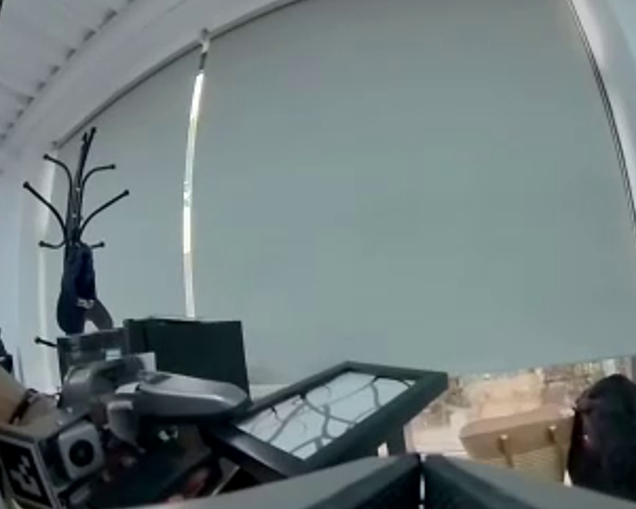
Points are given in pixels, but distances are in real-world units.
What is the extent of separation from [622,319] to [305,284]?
107.4 centimetres

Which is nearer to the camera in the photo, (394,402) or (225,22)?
(394,402)

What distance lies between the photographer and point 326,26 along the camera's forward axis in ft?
4.281

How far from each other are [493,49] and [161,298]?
1.720 m

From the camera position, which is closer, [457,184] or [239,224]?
[457,184]

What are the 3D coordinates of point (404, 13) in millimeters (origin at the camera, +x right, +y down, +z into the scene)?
(288, -1011, 1151)

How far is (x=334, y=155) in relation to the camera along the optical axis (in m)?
1.171

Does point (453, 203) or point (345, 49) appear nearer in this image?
point (453, 203)

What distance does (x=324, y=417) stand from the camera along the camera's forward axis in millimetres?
199

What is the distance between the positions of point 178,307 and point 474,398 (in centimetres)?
133.2

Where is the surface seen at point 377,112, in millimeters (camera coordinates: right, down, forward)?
(193, -520, 1124)

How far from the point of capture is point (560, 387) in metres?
0.953

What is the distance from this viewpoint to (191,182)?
1489mm

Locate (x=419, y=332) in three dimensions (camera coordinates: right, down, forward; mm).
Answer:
(311, 247, 947)

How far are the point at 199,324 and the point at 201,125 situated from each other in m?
1.043

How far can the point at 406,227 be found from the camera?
1014 mm

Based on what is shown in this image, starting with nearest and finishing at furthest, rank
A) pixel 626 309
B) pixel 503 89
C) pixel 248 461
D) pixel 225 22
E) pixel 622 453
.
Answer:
pixel 248 461, pixel 622 453, pixel 626 309, pixel 503 89, pixel 225 22

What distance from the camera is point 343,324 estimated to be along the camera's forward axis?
106.6cm

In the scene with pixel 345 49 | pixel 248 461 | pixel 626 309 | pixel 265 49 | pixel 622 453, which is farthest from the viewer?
pixel 265 49

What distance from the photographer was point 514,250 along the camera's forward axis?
0.848 m

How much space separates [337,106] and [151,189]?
1.023 metres

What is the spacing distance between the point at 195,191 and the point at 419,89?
102.1cm

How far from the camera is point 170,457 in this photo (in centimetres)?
20.4
